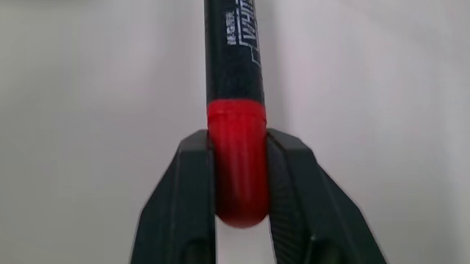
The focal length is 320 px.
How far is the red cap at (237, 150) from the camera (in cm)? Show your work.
Real span ≈ 3.4 cm
Edge pixels: (235, 99), (242, 227)
Span in pixels = √((242 - 235)² + (227 - 99)²) = 128 px
Distance from the camera = focal length · real span / span in pixels = 320 · 3.4 / 128 = 8.5 cm
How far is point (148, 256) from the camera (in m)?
0.058
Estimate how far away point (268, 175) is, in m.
0.086
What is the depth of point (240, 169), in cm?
8.3
